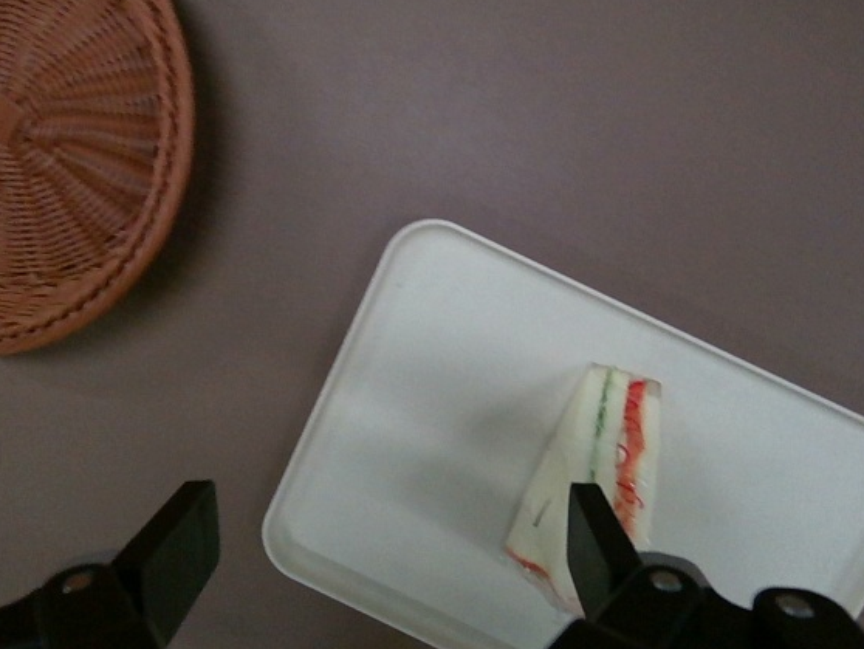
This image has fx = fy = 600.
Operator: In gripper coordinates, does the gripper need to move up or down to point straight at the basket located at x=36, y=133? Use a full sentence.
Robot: In gripper coordinates, pointing straight at the basket located at x=36, y=133 requires the gripper to move up.
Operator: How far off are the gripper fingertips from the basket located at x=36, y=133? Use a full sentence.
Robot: The gap between the jaw tips and the basket located at x=36, y=133 is about 14.8 in.
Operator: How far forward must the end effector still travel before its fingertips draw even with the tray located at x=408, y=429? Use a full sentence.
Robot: Ignoring sideways offset, the tray located at x=408, y=429 is ahead of the fingertips along the approach axis by 9.1 in.
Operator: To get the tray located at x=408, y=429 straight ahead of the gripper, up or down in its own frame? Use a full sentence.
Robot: To aim directly at the tray located at x=408, y=429, the end effector must shift, in its own frame, down.
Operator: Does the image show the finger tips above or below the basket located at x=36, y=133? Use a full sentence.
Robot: In the image, the finger tips are below the basket located at x=36, y=133.
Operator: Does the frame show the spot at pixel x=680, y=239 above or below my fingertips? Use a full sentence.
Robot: In the frame, the spot at pixel x=680, y=239 is above the fingertips.
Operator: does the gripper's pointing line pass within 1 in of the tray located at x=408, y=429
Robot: no
